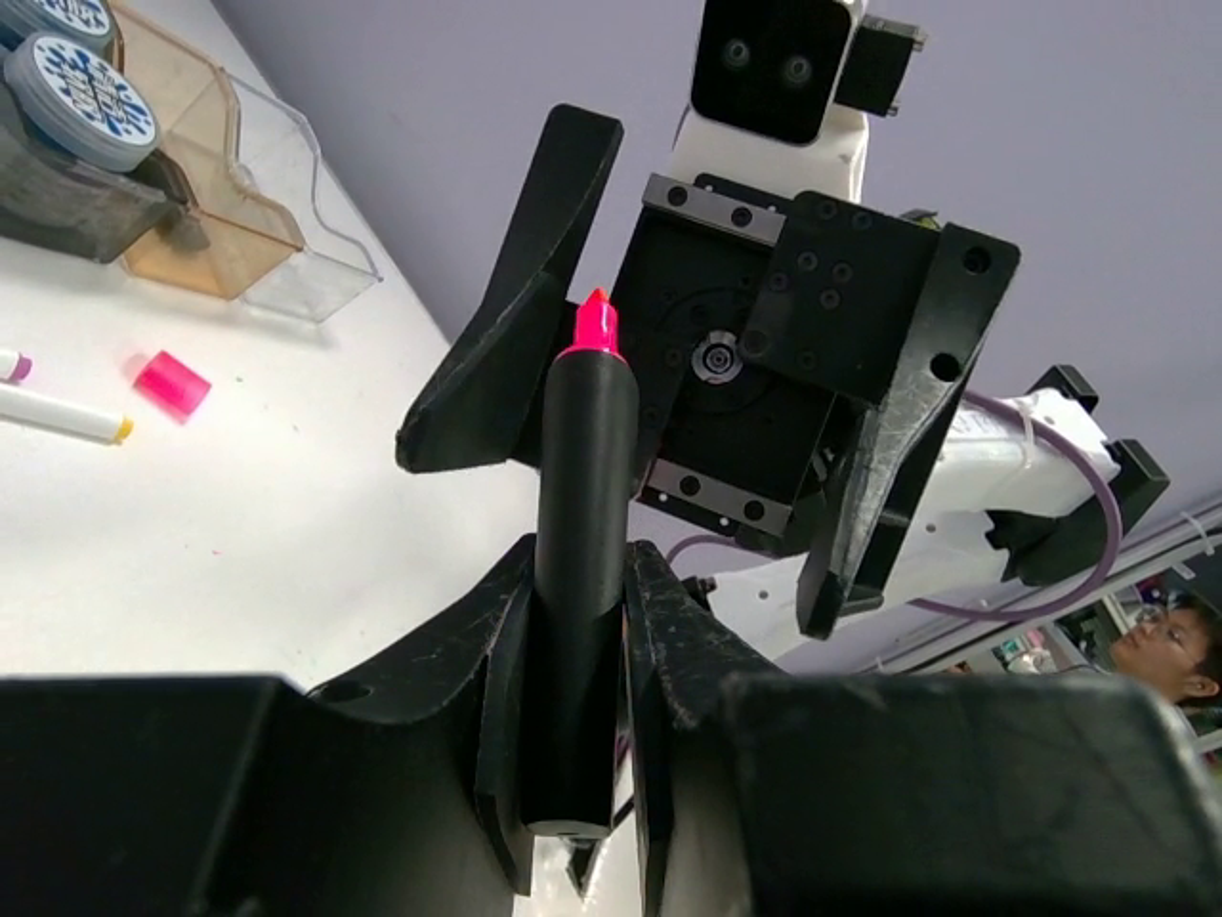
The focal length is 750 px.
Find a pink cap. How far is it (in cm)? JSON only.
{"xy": [167, 383], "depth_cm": 39.6}
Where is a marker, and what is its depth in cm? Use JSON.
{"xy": [592, 396], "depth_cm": 12.3}
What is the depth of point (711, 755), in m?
0.032
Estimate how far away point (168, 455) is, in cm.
38.5
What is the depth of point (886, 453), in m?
0.161
